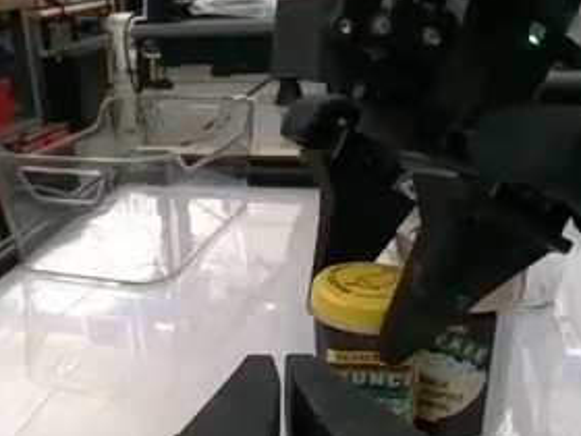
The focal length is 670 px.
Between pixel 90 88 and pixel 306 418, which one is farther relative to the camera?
pixel 90 88

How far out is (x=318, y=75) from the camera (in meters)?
0.257

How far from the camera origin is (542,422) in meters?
0.373

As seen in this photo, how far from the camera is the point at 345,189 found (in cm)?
31.4

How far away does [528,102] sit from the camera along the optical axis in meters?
0.268

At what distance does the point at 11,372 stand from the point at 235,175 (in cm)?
38.6

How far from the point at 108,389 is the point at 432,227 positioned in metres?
0.245

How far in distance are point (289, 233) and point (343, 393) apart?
1.807ft

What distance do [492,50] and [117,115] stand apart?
53.2 cm

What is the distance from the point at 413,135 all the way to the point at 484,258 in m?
0.057

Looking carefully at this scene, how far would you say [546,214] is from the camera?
0.795ft

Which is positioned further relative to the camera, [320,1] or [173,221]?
[173,221]

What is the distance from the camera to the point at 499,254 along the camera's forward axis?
25.2 cm

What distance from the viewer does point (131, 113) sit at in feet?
2.366

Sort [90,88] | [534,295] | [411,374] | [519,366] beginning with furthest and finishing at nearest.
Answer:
[90,88] > [534,295] > [519,366] > [411,374]

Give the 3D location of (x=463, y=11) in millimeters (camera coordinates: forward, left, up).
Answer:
(262, -63, 76)

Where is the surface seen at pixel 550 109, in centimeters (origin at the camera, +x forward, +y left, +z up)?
(20.8, -7.5, 3.1)

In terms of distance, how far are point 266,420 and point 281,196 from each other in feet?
2.168

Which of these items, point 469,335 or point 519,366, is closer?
point 469,335

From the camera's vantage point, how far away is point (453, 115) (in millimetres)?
261

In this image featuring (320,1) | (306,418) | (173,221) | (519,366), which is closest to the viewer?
(306,418)

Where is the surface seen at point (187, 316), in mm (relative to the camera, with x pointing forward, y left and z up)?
(490, 77, -73)

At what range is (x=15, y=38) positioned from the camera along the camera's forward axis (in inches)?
132.99
